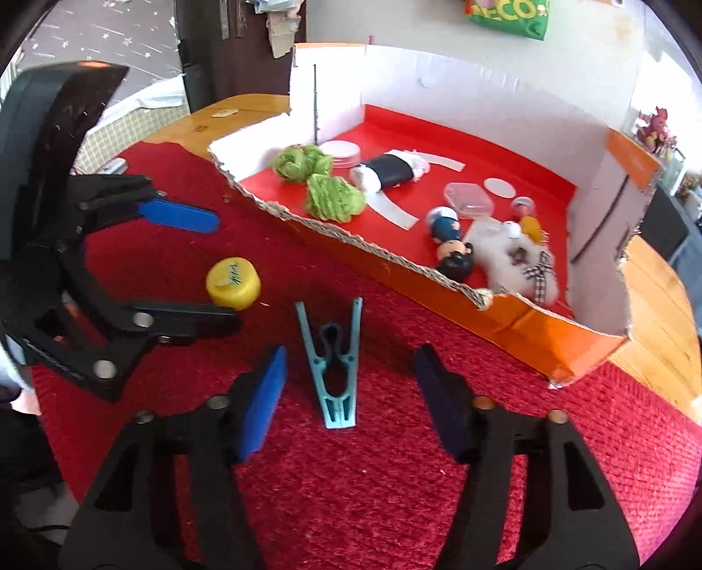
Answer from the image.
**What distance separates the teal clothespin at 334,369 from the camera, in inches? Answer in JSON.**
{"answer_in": 5}

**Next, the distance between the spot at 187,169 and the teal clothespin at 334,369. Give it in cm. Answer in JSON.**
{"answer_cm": 27}

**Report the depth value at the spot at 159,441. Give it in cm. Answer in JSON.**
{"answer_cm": 5}

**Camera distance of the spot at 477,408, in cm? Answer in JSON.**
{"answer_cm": 7}

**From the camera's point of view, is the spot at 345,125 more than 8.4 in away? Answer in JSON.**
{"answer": true}

